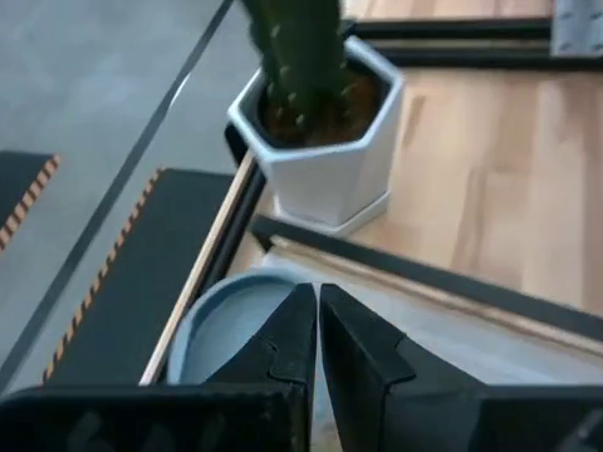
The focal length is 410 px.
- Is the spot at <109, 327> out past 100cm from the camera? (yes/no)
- Yes
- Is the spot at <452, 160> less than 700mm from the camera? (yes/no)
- Yes
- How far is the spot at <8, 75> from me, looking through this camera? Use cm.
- 249.7cm
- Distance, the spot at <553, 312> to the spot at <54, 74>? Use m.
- 2.886m
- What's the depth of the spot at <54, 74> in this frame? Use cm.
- 237.8cm
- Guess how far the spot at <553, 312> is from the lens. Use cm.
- 17.7cm
